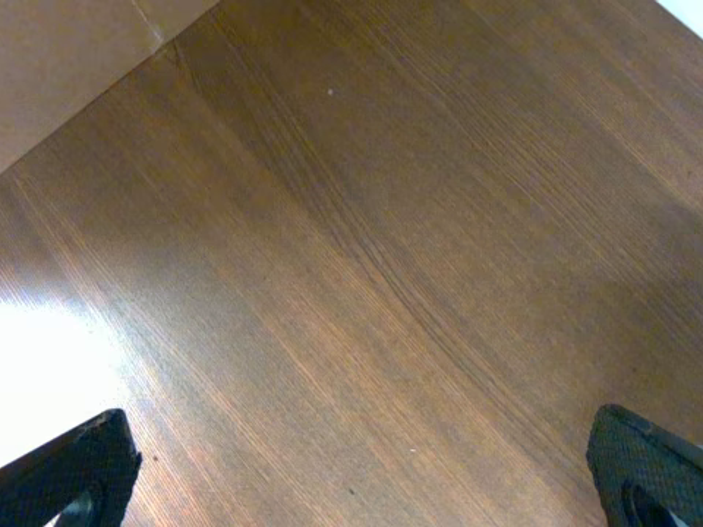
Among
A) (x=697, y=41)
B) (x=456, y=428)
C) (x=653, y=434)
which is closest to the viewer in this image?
(x=653, y=434)

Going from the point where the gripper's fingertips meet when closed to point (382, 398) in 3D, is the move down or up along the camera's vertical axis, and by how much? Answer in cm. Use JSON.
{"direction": "down", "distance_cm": 8.9}

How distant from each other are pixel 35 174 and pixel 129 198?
10.7 cm

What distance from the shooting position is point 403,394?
43.1 cm

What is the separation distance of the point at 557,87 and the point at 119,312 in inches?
19.36

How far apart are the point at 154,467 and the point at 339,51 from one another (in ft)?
1.469

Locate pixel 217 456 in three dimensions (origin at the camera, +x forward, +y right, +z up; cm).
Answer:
(43.3, -12.1, -17.4)

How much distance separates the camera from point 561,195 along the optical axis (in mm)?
456

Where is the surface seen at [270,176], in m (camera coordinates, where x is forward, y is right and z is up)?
(0.481, -0.081, 0.088)

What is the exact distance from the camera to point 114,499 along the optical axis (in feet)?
0.294

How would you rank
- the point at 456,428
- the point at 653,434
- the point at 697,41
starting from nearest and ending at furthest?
the point at 653,434 < the point at 456,428 < the point at 697,41

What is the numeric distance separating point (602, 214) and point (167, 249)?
425 mm

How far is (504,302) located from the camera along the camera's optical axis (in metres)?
0.440

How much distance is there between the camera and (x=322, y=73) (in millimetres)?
500

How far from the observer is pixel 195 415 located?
0.441 metres

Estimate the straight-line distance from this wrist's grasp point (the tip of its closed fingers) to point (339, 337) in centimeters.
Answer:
35.2

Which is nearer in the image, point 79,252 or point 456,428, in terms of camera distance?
point 456,428

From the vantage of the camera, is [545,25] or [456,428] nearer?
[456,428]

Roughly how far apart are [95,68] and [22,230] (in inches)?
7.11

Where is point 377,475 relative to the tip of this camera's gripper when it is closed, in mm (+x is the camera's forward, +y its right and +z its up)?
(324, 21, -154)

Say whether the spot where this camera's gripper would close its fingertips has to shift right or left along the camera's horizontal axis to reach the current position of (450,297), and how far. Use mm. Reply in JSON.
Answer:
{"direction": "right", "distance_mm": 91}

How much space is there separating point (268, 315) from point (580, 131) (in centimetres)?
35.8

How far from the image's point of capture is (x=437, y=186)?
467mm

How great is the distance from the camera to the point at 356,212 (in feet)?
1.534

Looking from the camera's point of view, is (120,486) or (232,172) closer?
(120,486)

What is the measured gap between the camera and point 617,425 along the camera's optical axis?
0.277 ft

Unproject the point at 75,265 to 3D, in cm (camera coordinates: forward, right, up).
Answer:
(47.8, -27.3, -0.2)
